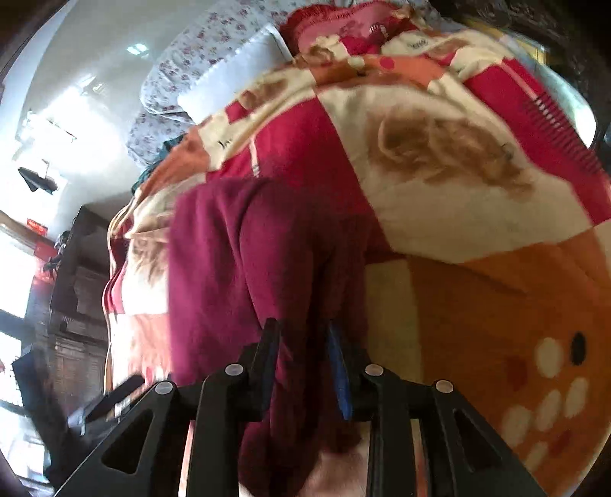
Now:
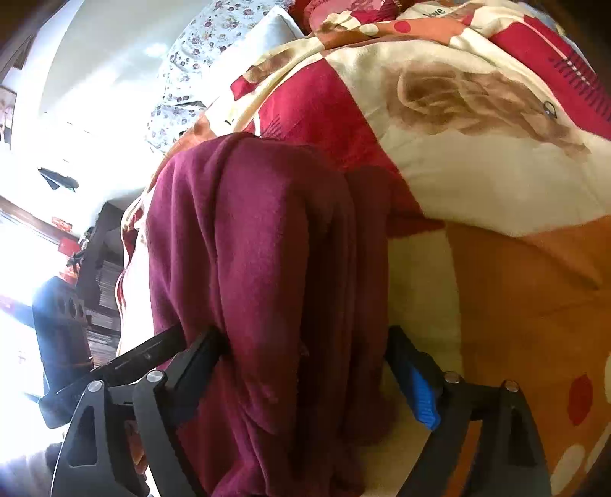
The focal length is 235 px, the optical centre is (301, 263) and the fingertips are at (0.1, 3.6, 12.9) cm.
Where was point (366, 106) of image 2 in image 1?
[352, 150]
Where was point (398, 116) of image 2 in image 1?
[376, 163]
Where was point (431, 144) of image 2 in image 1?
[401, 191]
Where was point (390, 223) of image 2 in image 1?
[366, 257]
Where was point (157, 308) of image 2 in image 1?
[179, 319]
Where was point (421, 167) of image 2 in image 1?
[392, 211]
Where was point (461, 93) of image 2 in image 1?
[430, 142]
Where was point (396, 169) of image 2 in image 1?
[373, 212]
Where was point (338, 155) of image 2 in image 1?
[328, 195]
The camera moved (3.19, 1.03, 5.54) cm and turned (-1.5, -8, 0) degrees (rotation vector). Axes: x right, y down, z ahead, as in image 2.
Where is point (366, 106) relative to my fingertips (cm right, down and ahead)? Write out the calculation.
Same point in image 1: (352, 150)
Lens distortion: too large to triangulate
Depth ≈ 18.0 cm
Right of the camera ≈ 6.2 cm
Down from the camera ≈ -14.9 cm
From the fingertips = (right, down, depth) - fingertips = (6.2, -14.9, 18.0) - (0.1, 3.6, 12.9) = (6.1, -18.5, 5.1) cm
Between the fingers? no
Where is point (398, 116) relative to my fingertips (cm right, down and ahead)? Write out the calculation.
Same point in image 1: (376, 163)
Lens distortion: too large to triangulate
Depth ≈ 16.2 cm
Right of the camera ≈ 8.4 cm
Down from the camera ≈ -12.7 cm
From the fingertips = (right, down, depth) - fingertips = (8.4, -12.7, 16.2) - (0.1, 3.6, 12.9) = (8.3, -16.3, 3.3) cm
Between the fingers? no
